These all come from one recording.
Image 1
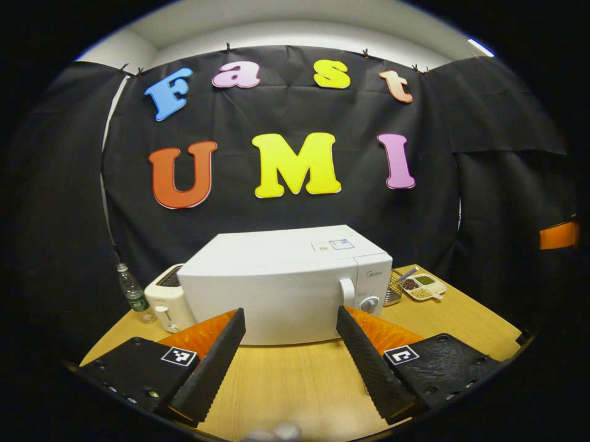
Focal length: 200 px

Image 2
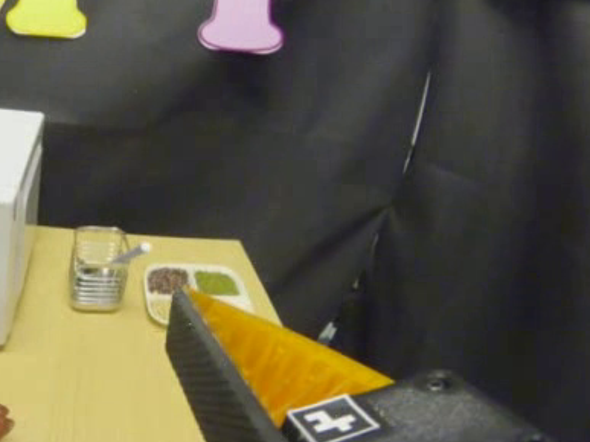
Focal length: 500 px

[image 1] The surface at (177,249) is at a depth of 26.9 in.
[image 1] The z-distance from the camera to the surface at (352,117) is 28.6 in.
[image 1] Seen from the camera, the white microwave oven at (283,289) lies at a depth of 12.0 in.
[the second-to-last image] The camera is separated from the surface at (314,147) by 28.6 in.
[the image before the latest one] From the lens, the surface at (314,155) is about 28.9 in away.
